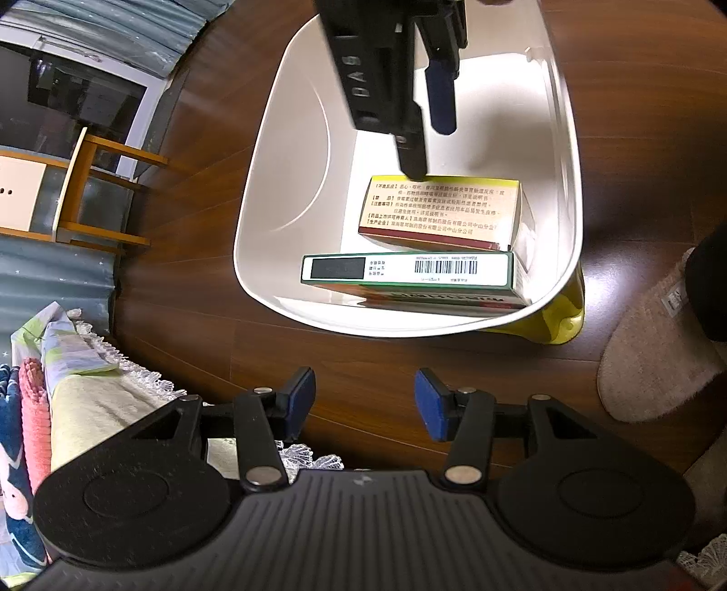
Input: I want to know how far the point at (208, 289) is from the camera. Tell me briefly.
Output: The distance from the camera to the point at (208, 289) is 79 centimetres.
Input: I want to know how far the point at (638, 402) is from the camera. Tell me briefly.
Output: The distance from the camera to the point at (638, 402) is 26 centimetres.
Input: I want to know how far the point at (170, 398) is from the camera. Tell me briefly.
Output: The distance from the camera to the point at (170, 398) is 52 centimetres.
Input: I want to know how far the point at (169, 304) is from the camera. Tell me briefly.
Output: The distance from the camera to the point at (169, 304) is 92 centimetres.
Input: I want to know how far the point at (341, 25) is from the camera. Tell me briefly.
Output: The distance from the camera to the point at (341, 25) is 10 centimetres.
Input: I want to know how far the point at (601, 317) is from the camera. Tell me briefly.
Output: The distance from the camera to the point at (601, 317) is 33 centimetres.
